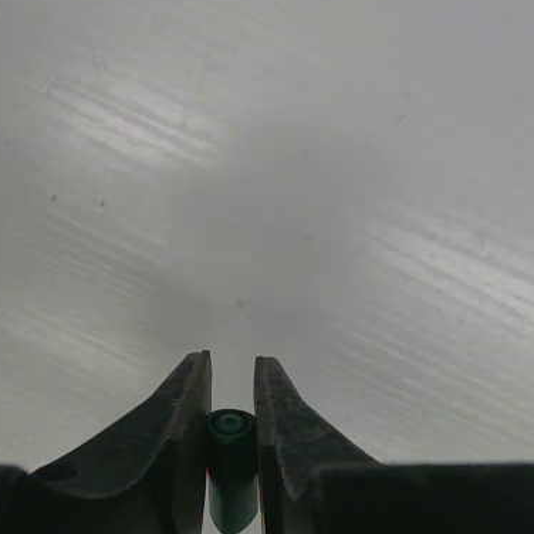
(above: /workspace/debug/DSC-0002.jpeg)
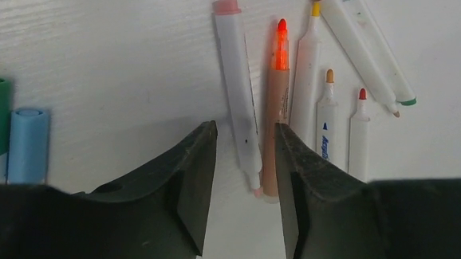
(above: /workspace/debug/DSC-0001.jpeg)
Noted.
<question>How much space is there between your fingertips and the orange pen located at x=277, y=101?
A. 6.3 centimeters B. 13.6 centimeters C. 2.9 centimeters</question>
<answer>C.</answer>
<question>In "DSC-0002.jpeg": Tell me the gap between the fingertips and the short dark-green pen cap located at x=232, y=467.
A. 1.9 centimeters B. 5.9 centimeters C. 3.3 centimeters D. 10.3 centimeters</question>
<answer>C.</answer>
